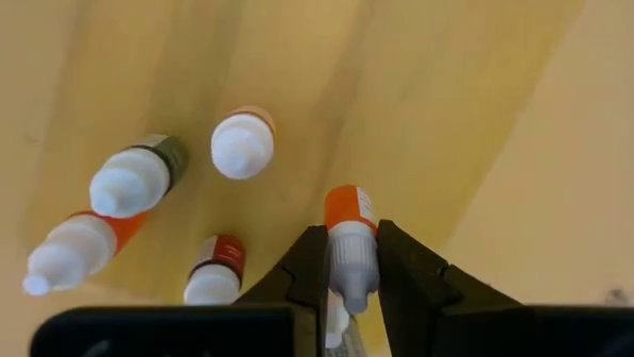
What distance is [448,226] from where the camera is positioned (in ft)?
0.493

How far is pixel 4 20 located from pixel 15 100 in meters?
0.024

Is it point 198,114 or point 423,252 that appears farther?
point 198,114

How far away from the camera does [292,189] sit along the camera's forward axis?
13.5 cm

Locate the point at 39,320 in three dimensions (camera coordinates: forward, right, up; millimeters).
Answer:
(138, -112, -57)

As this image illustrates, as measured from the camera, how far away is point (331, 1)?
0.382 ft

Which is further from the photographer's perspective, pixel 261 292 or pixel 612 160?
pixel 612 160

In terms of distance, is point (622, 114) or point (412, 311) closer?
point (412, 311)

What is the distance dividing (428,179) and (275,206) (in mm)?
64

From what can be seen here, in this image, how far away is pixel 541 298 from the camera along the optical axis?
17.1 cm

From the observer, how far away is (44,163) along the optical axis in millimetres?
120

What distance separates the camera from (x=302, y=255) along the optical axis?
79mm

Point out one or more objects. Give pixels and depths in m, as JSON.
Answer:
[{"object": "orange-banded food coloring bottle", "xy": [348, 239], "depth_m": 0.092}]

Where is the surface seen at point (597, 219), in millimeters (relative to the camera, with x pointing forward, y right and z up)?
(161, 133, -19)

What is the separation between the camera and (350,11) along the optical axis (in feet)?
0.388

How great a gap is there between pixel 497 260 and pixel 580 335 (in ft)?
0.457

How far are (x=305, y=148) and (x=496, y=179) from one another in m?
0.084

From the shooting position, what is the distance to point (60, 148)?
119mm
